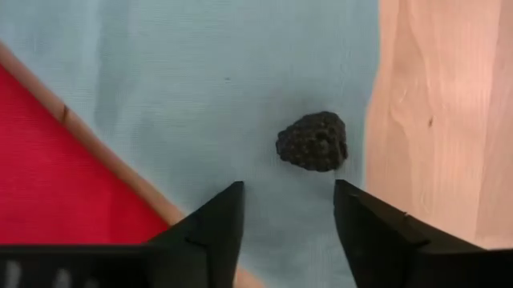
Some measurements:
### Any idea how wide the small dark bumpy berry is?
Side to side, the width of the small dark bumpy berry is about 0.025 m.

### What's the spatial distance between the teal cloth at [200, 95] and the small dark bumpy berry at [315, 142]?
The estimated distance from the small dark bumpy berry to the teal cloth is 0.048 m.

